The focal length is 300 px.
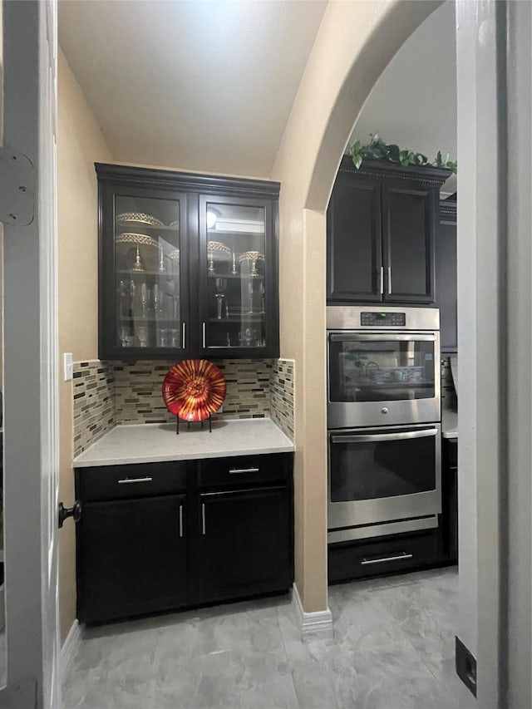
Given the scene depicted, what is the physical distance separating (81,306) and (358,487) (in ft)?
5.69

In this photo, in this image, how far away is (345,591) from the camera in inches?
66.4

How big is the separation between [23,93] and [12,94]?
0.6 inches

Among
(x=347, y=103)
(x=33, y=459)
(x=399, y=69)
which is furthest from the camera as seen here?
(x=399, y=69)

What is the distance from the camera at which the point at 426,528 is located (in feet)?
5.86

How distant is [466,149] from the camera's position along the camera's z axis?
0.37 meters

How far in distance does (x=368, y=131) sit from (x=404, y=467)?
1949 mm

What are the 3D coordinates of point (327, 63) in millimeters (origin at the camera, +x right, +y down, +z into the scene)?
(222, -1059, 1103)

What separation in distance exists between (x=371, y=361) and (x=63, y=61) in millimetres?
1962

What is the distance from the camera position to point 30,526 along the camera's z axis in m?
0.47

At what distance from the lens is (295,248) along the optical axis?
156 cm

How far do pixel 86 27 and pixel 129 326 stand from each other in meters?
1.26

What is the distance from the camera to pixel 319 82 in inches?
46.4

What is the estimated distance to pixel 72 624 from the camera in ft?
4.45

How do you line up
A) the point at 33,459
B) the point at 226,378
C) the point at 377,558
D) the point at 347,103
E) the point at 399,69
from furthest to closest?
the point at 226,378 → the point at 377,558 → the point at 399,69 → the point at 347,103 → the point at 33,459

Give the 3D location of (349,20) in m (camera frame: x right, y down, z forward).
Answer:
(0.26, -1.03, 0.94)

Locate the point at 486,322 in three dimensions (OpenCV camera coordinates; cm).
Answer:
(25, -4, 34)

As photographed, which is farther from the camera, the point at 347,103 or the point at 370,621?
the point at 370,621

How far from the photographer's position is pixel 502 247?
32 centimetres

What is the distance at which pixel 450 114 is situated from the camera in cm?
161

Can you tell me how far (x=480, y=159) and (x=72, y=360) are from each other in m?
1.54

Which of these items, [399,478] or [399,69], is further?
[399,478]

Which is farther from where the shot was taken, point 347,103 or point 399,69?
point 399,69
